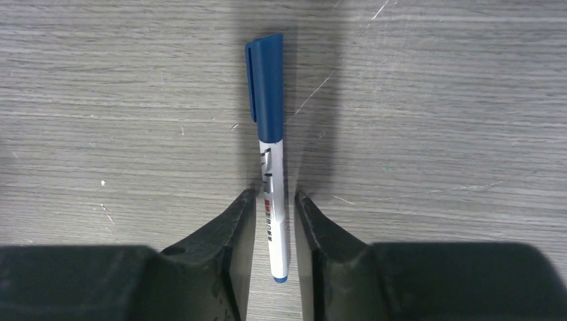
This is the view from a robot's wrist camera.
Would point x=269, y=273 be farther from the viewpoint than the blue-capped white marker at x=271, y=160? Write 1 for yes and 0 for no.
1
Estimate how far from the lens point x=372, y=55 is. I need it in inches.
Roughly 4.2 inches.
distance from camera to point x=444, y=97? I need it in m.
Approximately 0.114 metres.
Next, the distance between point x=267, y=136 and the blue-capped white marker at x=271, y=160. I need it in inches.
That's roughly 0.5 inches.
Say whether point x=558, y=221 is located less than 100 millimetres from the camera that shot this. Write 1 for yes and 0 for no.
0
